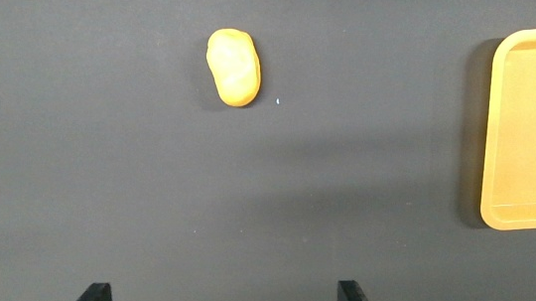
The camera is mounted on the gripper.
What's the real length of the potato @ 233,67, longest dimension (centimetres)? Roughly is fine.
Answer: 10 cm
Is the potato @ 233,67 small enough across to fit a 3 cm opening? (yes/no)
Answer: no
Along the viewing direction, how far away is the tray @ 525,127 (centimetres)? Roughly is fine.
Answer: 52 cm
